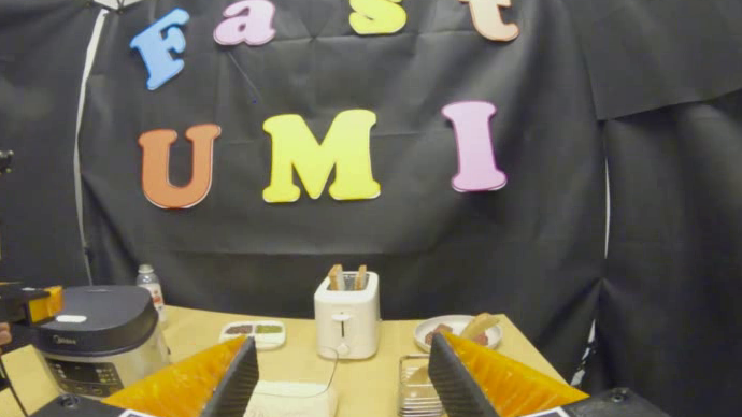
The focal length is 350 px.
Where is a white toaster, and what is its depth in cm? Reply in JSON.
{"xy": [345, 307], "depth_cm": 65.1}
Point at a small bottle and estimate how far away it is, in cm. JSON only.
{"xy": [148, 281], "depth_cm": 78.1}
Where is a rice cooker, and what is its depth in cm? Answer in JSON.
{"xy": [101, 342], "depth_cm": 37.1}
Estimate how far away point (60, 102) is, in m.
1.003
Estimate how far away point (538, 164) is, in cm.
93.4
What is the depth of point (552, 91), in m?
0.932
